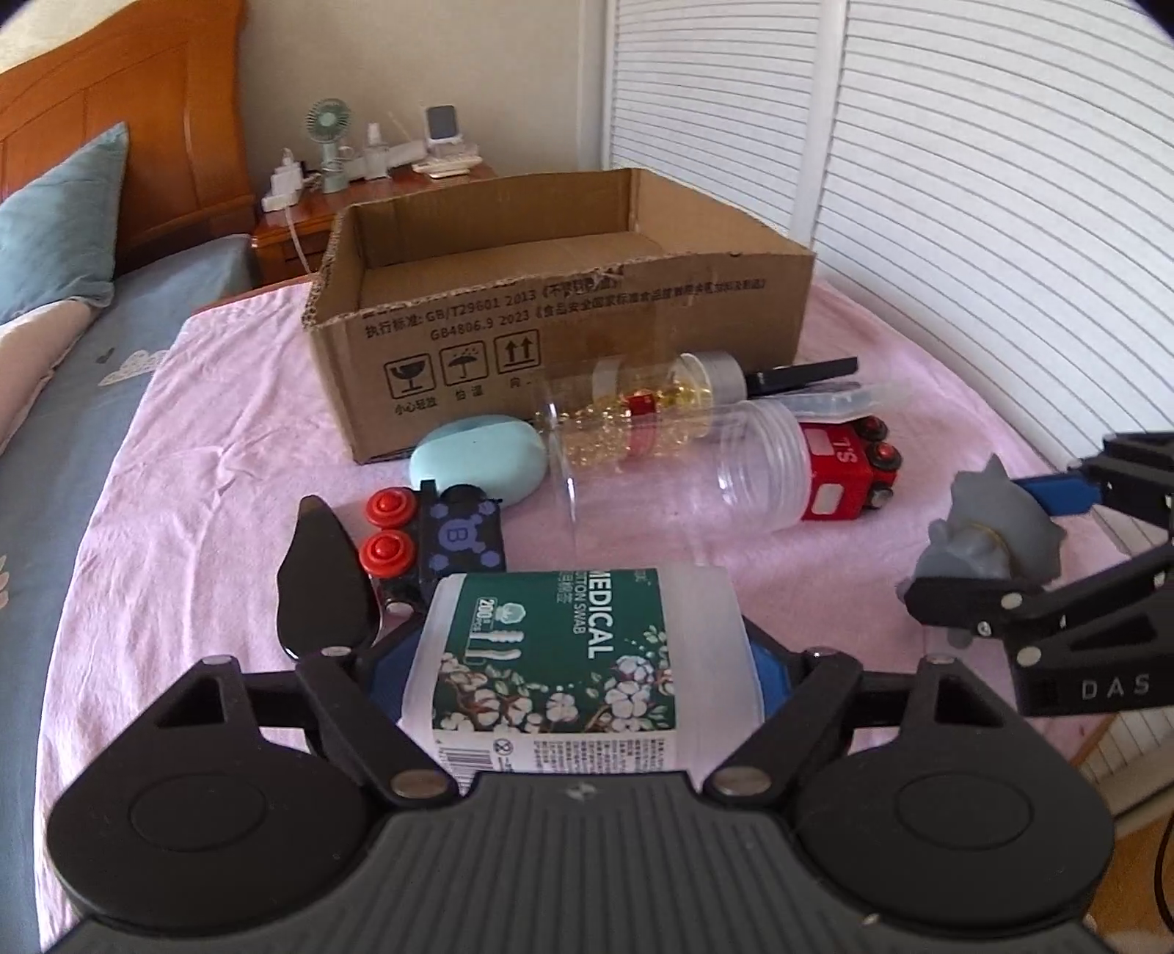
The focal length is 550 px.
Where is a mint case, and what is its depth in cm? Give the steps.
Position in the image: (477, 462)
Endpoints: (418, 445), (548, 467)
Size in the image = √((548 - 418)² + (467 - 445)²) = 132 px
True size ≈ 5.6 cm
Depth = focal length × true size / size in the image = 550 × 5.6 / 132 = 23.3 cm
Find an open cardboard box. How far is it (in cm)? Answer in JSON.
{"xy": [558, 323], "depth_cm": 22.8}
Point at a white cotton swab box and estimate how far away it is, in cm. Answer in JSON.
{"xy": [580, 638], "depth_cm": 12.4}
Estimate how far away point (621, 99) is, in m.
1.023
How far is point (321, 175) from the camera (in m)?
0.877
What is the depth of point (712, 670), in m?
0.114
